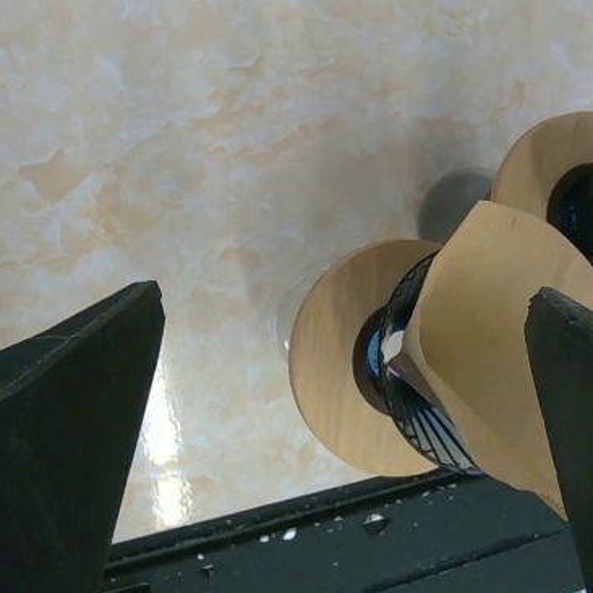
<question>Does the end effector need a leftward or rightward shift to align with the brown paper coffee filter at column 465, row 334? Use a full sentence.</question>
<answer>To bring the tool in line with the brown paper coffee filter at column 465, row 334, nudge it right.</answer>
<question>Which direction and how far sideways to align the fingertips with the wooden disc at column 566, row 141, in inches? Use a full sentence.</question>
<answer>The left-right offset of the wooden disc at column 566, row 141 with respect to the end effector is 5.0 in to the right.</answer>
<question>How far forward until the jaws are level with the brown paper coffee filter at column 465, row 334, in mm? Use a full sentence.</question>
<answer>Moving straight along its axis, the tool tip reaches the level of the brown paper coffee filter at column 465, row 334 after 33 mm.</answer>
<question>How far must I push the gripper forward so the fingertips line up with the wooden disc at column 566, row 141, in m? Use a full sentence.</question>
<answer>In the pointing direction, the distance still to close between the jaws and the wooden disc at column 566, row 141 is 0.181 m.</answer>
